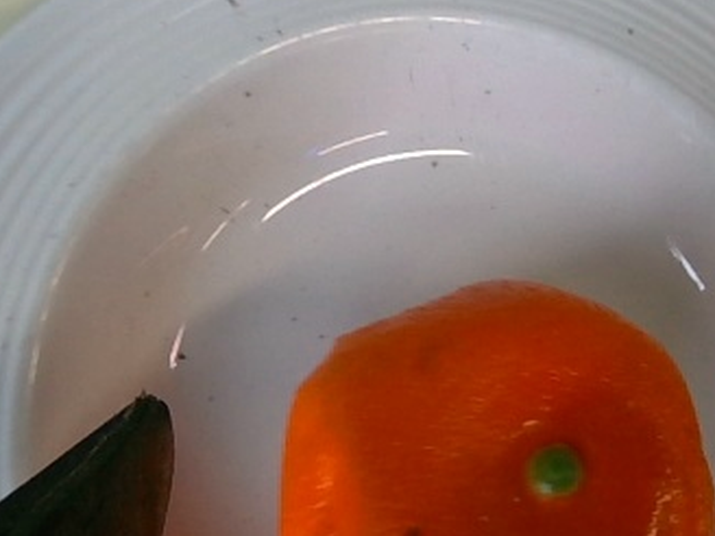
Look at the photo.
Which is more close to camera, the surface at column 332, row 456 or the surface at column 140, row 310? The surface at column 332, row 456.
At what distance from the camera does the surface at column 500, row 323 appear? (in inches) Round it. About 5 inches.
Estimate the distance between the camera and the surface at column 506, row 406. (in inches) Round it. About 5 inches.
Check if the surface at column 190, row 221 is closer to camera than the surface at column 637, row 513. No.
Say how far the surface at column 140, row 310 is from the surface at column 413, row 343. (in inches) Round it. About 2 inches.
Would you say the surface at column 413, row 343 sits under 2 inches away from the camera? No.
